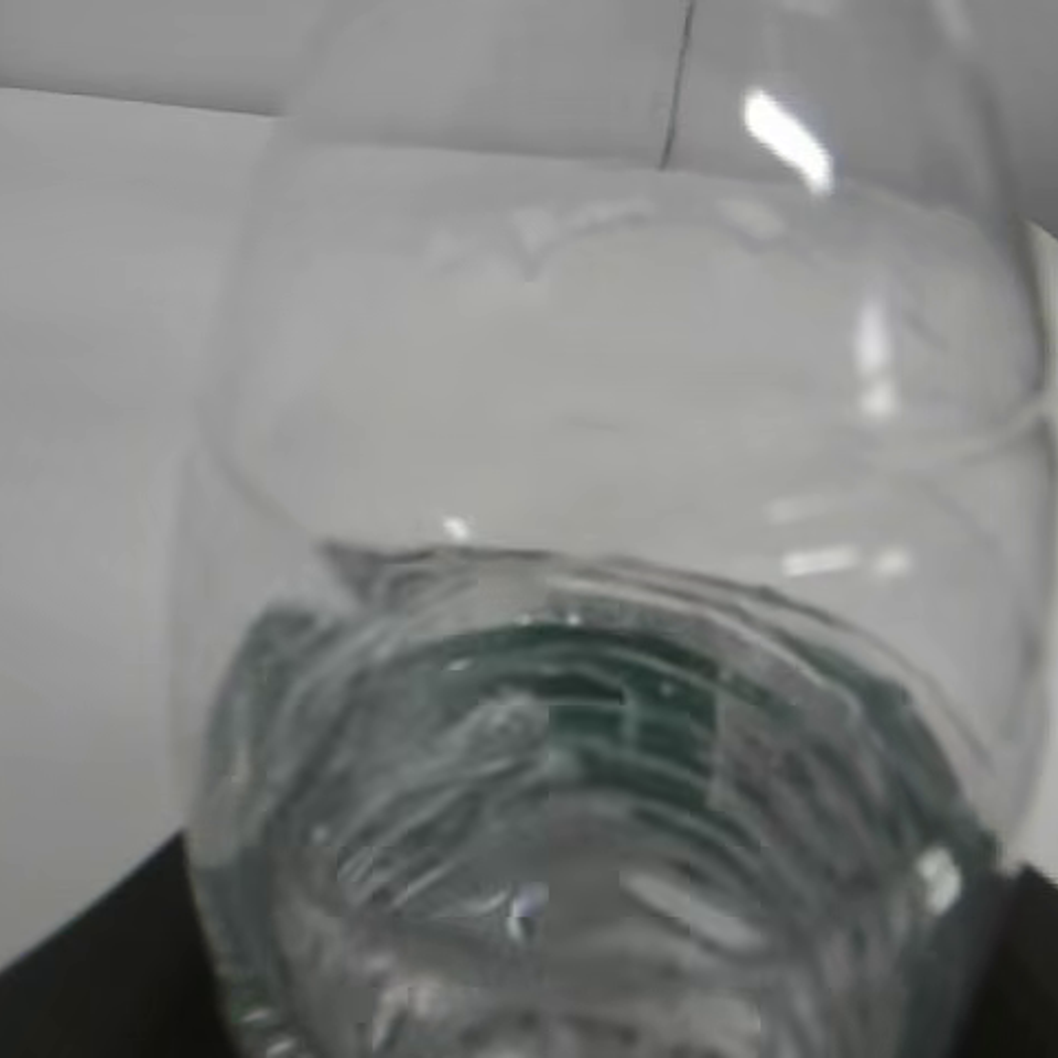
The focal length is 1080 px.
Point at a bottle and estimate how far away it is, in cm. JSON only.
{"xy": [457, 463], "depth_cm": 32.9}
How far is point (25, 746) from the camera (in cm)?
21.0
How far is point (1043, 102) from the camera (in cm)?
62.0
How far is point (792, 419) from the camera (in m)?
0.378
